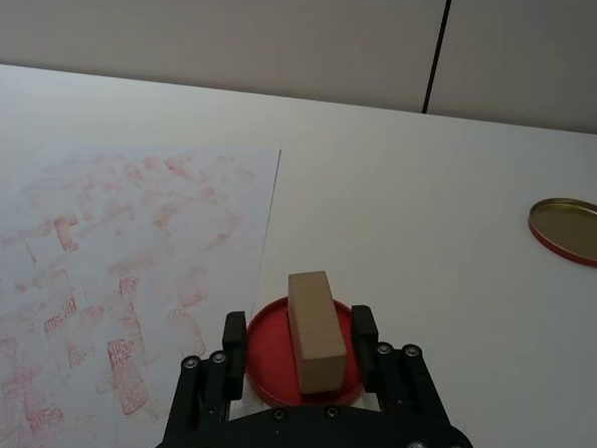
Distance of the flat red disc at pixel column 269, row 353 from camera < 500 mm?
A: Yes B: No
A

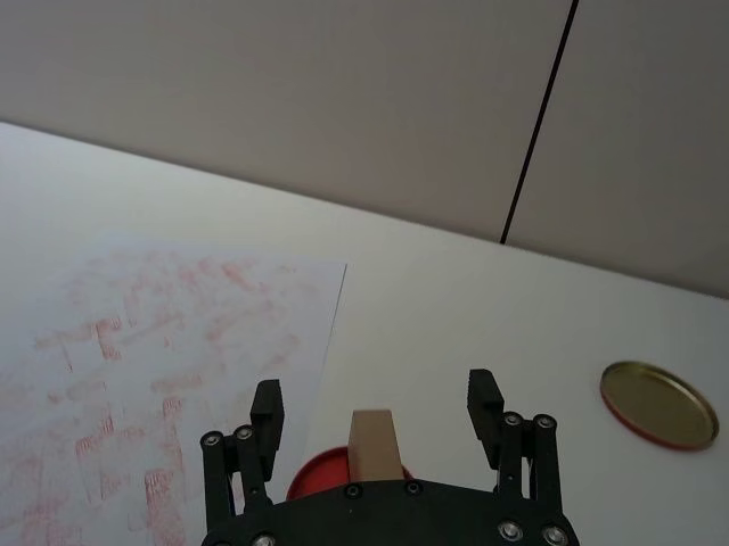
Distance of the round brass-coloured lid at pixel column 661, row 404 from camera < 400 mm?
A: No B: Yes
B

